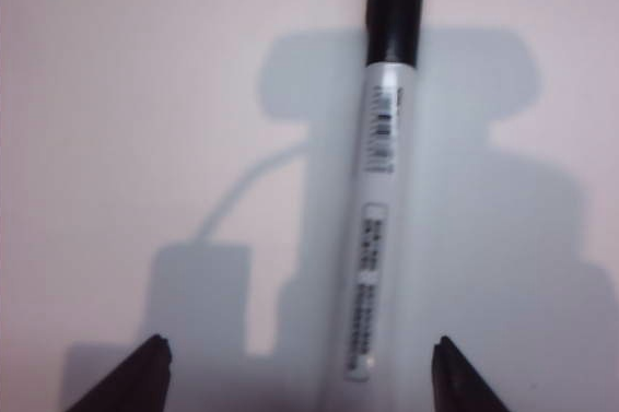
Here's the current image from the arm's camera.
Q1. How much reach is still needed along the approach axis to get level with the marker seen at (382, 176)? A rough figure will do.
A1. 2 in

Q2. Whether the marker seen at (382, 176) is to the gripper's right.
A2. yes

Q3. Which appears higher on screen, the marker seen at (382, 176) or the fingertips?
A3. the marker seen at (382, 176)

